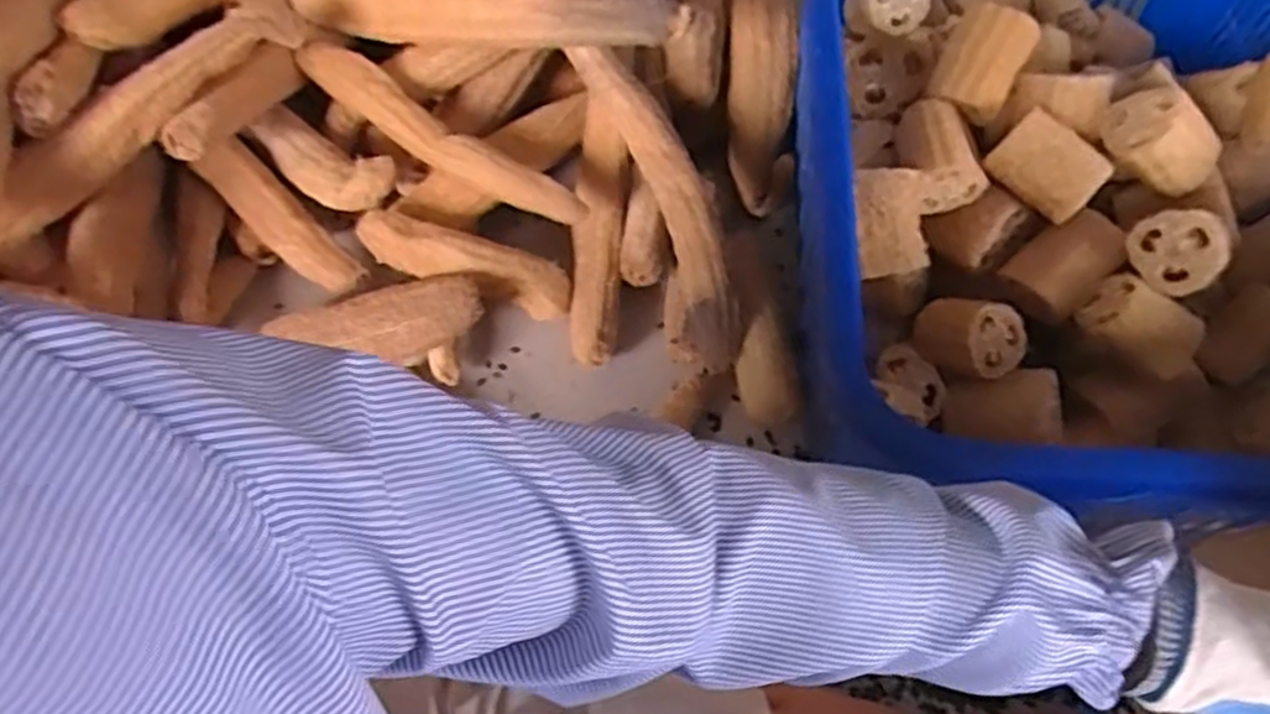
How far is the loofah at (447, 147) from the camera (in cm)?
101.2
